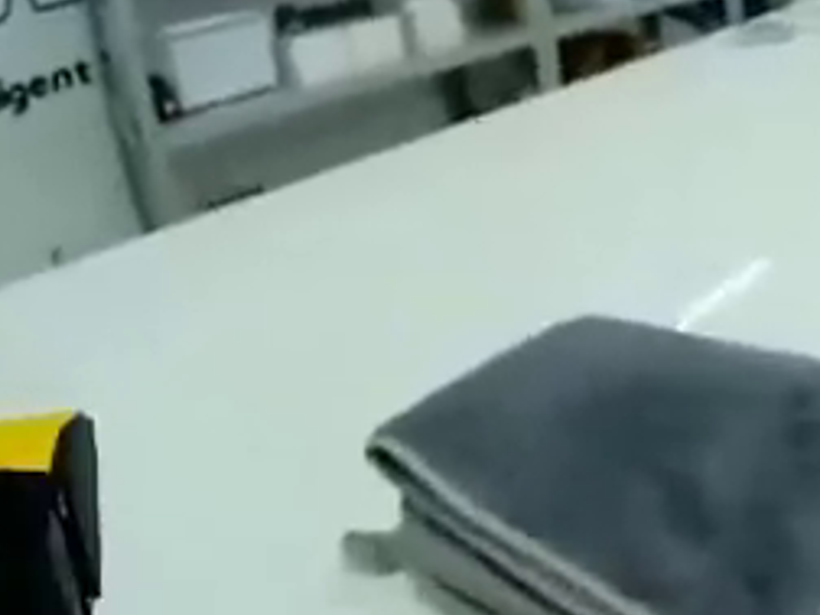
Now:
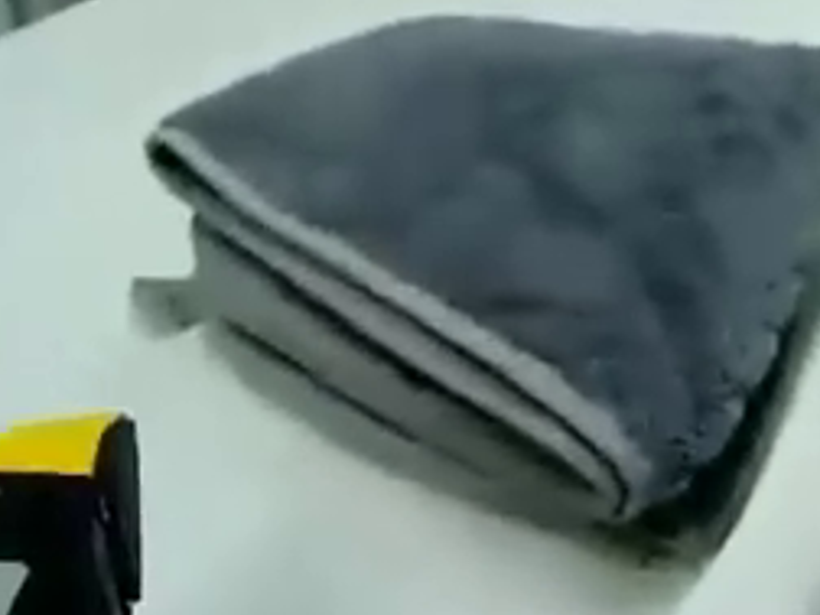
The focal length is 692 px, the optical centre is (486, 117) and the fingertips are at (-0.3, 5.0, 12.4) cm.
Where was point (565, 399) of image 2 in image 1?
out of view
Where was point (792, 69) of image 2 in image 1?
out of view
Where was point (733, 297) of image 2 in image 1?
[801, 582]
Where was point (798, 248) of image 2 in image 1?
out of view
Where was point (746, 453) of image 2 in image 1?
out of view
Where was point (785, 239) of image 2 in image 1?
out of view
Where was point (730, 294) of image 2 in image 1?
[799, 580]
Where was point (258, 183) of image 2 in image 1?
[460, 486]
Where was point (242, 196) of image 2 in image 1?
[446, 494]
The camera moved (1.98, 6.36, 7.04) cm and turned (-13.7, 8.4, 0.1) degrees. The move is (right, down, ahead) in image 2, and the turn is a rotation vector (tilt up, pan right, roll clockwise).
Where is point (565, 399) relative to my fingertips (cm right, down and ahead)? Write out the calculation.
Same point in image 1: out of view, so can't triangulate
Depth by eye ~ 12.4 cm
Right of the camera ~ 1.5 cm
Down from the camera ~ 5.4 cm
Offset = (right, down, depth) - fingertips = (1.5, 5.4, 12.4) - (-0.3, 5.0, 12.4) = (1.8, 0.4, 0.0) cm
Between the fingers? yes
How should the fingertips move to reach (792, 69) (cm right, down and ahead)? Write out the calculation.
Same point in image 1: out of view, so can't triangulate
Depth by eye ~ 20.3 cm
Right of the camera ~ 9.7 cm
Down from the camera ~ -1.5 cm
Offset = (right, down, depth) - fingertips = (9.7, -1.5, 20.3) - (-0.3, 5.0, 12.4) = (10.0, -6.5, 7.9) cm
Between the fingers? no
